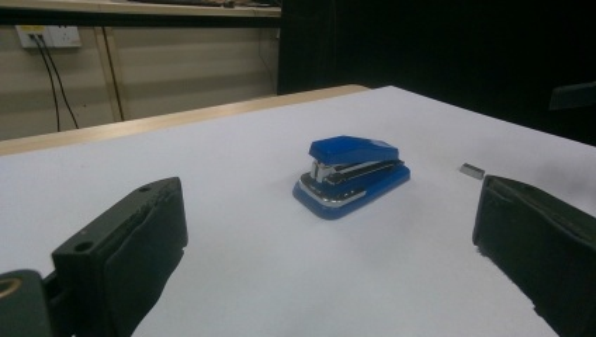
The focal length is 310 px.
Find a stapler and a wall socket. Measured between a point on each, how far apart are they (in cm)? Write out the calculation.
Stapler: at (359, 170), depth ≈ 29.6 cm
Wall socket: at (61, 37), depth ≈ 111.0 cm
Gap across the image ≈ 104.8 cm
Depth gap = 111.0 - 29.6 = 81.4 cm
Total distance = sqrt(gap across the image^2 + depth gap^2) = sqrt(104.8^2 + 81.4^2) = 132.7 cm
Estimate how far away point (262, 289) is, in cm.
20.1
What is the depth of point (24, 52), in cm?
106.6
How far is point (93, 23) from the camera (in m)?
1.062
